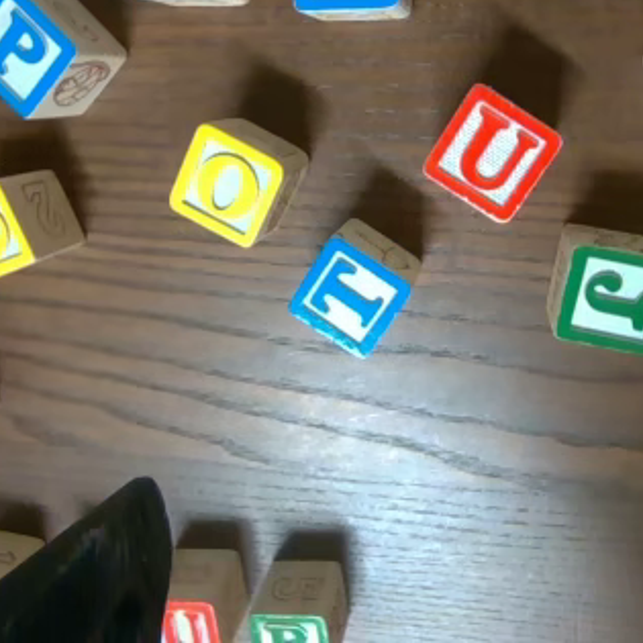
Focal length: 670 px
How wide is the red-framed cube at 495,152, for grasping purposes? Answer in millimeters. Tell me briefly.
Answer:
Roughly 30 mm.
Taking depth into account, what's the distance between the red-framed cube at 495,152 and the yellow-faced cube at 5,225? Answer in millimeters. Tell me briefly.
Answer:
Roughly 160 mm in a straight line.
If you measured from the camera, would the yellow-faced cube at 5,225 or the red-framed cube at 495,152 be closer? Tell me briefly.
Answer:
the red-framed cube
